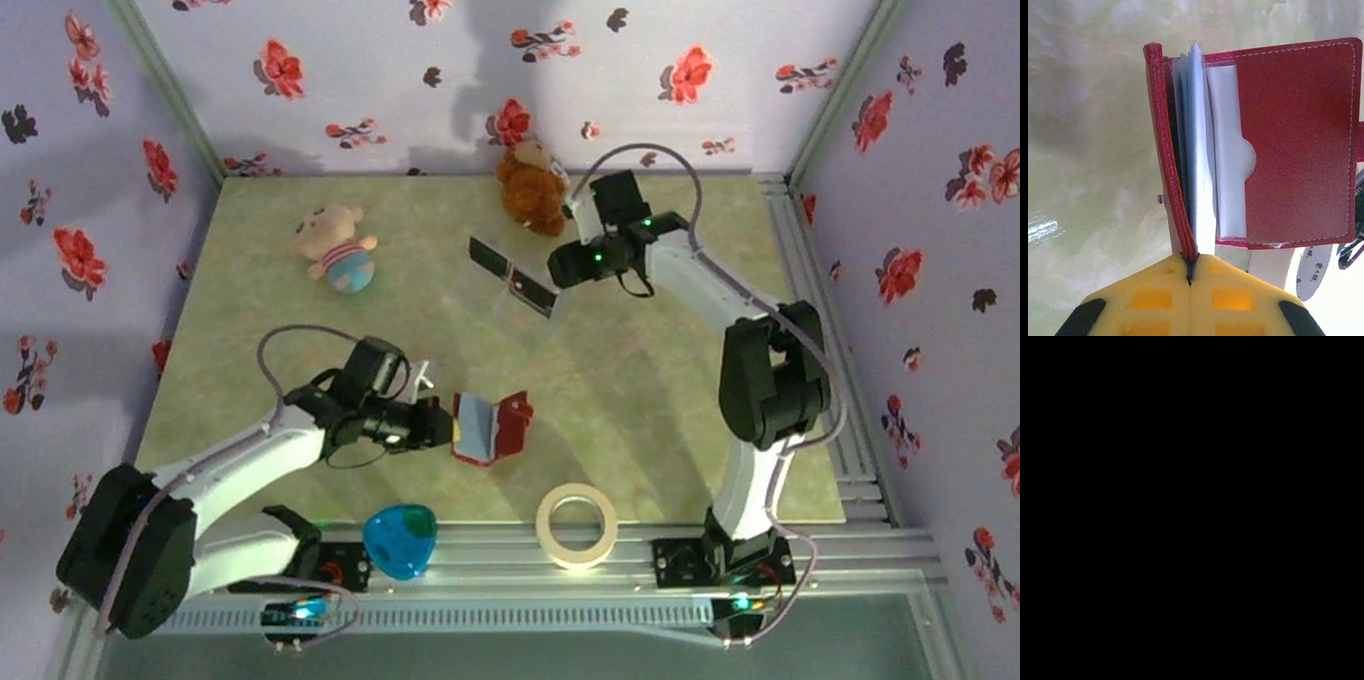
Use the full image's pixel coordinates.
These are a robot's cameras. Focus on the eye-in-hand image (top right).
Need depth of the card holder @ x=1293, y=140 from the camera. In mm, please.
133 millimeters

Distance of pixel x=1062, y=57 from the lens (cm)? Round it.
11 centimeters

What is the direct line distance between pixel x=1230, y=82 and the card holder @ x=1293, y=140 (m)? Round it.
0.04 meters

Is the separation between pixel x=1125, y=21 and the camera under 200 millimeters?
Yes

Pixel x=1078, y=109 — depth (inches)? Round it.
5 inches

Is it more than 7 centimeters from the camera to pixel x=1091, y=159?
Yes

